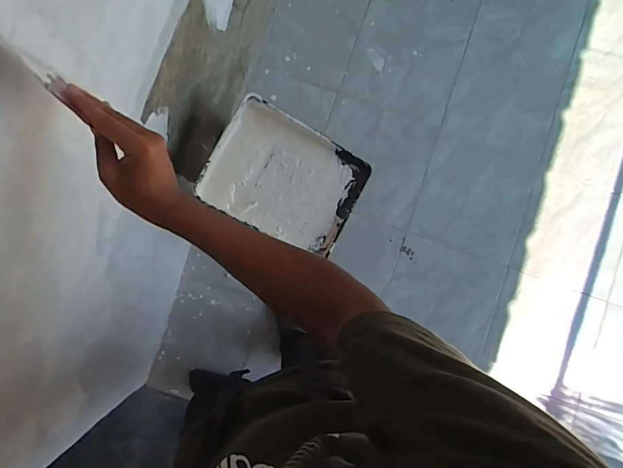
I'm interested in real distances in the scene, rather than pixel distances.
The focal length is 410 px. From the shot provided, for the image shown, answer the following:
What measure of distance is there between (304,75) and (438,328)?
3.309ft

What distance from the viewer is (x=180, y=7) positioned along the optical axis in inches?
29.19

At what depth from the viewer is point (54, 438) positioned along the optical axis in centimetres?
81.6

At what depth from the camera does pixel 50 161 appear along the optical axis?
0.537 m

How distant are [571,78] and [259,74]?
1.132 meters

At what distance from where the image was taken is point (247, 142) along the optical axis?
0.982 metres

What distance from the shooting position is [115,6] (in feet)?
1.845

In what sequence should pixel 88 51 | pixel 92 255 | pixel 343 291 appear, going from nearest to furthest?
pixel 343 291
pixel 88 51
pixel 92 255

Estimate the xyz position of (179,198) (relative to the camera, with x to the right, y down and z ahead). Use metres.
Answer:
(-0.141, -0.038, 0.441)

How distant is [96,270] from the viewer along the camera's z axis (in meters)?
0.778

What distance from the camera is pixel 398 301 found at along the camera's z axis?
1445 mm

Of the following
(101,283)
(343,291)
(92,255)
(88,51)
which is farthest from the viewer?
(101,283)

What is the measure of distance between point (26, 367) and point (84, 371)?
0.234 meters

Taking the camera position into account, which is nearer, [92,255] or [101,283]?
[92,255]

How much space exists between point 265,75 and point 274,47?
9.8 centimetres

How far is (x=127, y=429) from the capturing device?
139.9 cm

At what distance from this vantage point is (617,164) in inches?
54.63

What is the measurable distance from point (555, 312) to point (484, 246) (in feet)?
1.039

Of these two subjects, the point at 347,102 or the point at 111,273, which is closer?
the point at 111,273

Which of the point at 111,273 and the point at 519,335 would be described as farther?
the point at 519,335

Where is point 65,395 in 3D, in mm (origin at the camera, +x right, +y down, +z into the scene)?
(-489, 321, 816)

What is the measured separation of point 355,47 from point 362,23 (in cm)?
8.8

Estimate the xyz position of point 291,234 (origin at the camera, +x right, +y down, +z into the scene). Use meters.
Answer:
(-0.049, 0.001, 0.991)
